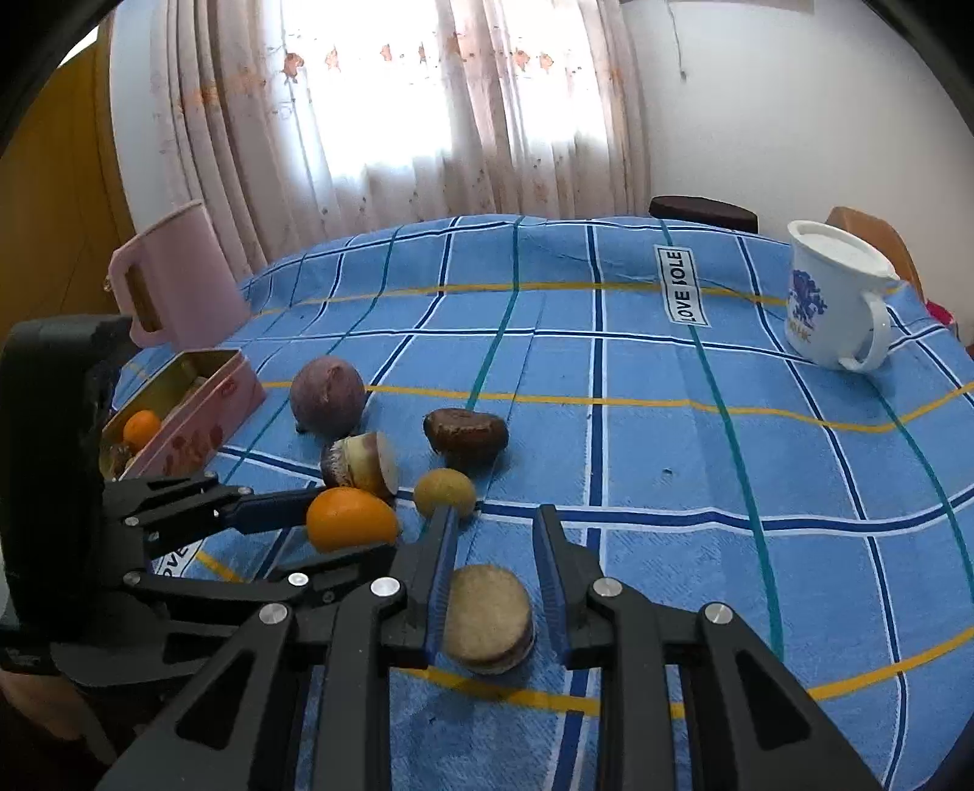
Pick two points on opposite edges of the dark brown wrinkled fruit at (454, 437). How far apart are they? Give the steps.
True size ≈ 4.0 cm
Edges: (424, 433), (506, 445)
Size in pixels = √((506 - 424)² + (445 - 433)²) = 83 px
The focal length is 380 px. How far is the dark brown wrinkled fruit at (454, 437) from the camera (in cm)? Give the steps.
Depth = focal length · true size / size in pixels = 380 · 4.0 / 83 = 18.3 cm
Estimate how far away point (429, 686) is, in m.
0.109
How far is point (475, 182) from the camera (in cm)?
120.8
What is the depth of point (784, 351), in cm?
22.5
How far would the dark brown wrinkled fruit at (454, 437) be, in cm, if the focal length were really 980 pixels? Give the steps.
Depth = focal length · true size / size in pixels = 980 · 4.0 / 83 = 47.2 cm
